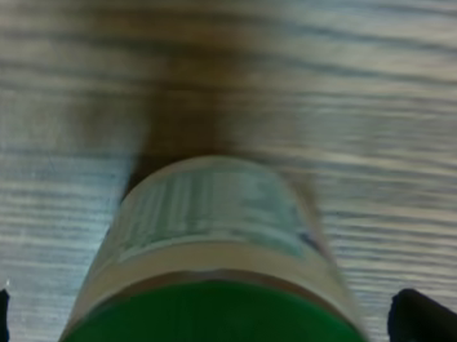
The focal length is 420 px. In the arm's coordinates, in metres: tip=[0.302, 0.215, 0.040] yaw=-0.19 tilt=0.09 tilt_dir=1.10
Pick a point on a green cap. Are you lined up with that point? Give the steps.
Green cap: pixel (220, 333)
Where the gripper would land: (206, 217)
Gap right in the image ≈ 0.001 m
Gap up in the image ≈ 0.022 m, ignoring height (the point only appears below the landing spot because of the viewpoint)
Image right, in the arm's axes = (cos(yaw), sin(yaw)) = (cos(-0.19), sin(-0.19)) = (0.982, -0.189)
Image up, in the arm's axes = (-sin(yaw), cos(yaw)) = (0.189, 0.982)
Move = gap right · image right + gap up · image up = 0.001 · (0.982, -0.189) + 0.022 · (0.189, 0.982) = (0.005, 0.021) m
Target = tip + move = (0.302, 0.215) + (0.005, 0.021) = (0.307, 0.236) m
Distance to move = √(0.005² + 0.021²) = 0.022 m
Lined up (within 0.02 m)? 0.022 ≥ 0.02, so no
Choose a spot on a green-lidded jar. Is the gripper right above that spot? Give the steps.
Green-lidded jar: pixel (214, 307)
Where the gripper would land: (206, 217)
Gap right in the image ≈ 0.001 m
Gap up in the image ≈ 0.023 m, ignoring height (the point only appears below the landing spot because of the viewpoint)
Image right, in the arm's axes = (cos(yaw), sin(yaw)) = (cos(-0.19), sin(-0.19)) = (0.982, -0.189)
Image up, in the arm's axes = (-sin(yaw), cos(yaw)) = (0.189, 0.982)
Move = gap right · image right + gap up · image up = 0.001 · (0.982, -0.189) + 0.023 · (0.189, 0.982) = (0.005, 0.022) m
Target = tip + move = (0.302, 0.215) + (0.005, 0.022) = (0.307, 0.237) m
Distance to move = √(0.005² + 0.022²) = 0.023 m
Lined up (within 0.02 m)? 0.023 ≥ 0.02, so no
